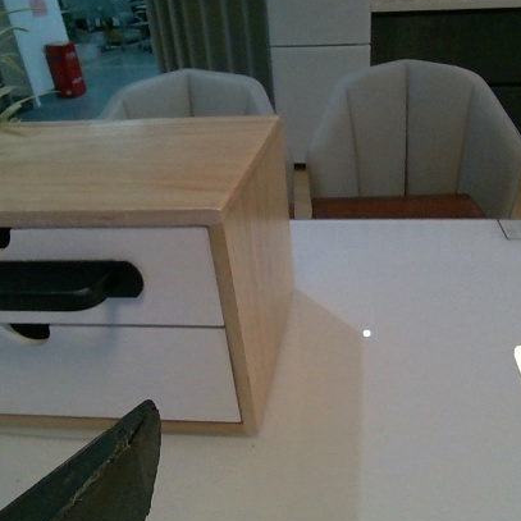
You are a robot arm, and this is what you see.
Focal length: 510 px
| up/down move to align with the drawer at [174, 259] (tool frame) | 7.6 cm down |
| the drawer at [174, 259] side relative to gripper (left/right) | left |
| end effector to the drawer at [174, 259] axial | 24.2 cm |
